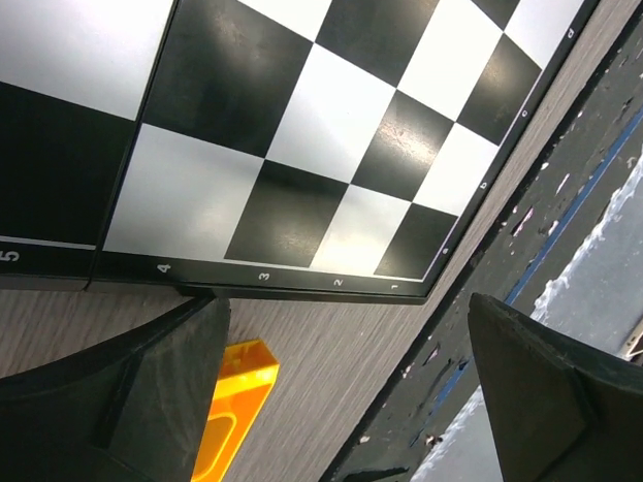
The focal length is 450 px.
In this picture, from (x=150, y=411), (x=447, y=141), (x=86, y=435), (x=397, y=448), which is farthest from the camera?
(x=397, y=448)

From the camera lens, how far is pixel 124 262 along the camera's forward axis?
4.78 inches

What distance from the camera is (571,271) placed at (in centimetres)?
31.8

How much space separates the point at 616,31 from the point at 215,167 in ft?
0.676

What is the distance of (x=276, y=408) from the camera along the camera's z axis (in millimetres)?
212

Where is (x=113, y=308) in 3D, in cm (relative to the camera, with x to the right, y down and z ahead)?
(-6.3, 2.0, 13.9)

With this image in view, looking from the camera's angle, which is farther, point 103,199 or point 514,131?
point 514,131

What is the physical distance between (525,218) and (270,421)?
0.575ft

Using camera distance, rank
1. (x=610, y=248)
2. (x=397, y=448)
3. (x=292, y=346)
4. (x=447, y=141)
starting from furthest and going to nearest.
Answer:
(x=610, y=248) > (x=397, y=448) > (x=292, y=346) > (x=447, y=141)

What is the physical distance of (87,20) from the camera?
0.291ft

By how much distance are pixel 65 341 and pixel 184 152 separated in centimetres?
7.0

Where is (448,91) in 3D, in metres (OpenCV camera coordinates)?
(0.042, -0.049, 0.144)

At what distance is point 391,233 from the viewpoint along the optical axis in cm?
16.8

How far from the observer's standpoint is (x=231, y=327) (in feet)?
0.556

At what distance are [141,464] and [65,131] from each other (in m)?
0.071

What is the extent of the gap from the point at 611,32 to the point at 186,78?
0.204 meters

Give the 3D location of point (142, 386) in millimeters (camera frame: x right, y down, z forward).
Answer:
(-36, 29, 92)

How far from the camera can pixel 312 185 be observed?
13.7 cm

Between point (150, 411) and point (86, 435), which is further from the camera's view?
point (150, 411)

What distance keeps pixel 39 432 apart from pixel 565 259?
0.316 m

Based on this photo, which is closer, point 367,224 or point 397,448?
point 367,224

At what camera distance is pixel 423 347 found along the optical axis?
0.853 feet

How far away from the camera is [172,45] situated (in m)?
0.098
